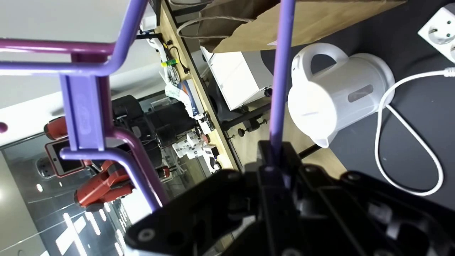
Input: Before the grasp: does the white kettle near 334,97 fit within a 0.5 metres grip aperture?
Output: yep
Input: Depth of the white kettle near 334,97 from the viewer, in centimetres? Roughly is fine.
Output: 46 centimetres
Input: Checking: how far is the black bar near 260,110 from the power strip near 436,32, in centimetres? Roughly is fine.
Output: 156 centimetres
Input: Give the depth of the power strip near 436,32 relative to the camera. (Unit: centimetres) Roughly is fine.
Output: 41 centimetres
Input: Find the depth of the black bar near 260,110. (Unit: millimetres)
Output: 1975 millimetres
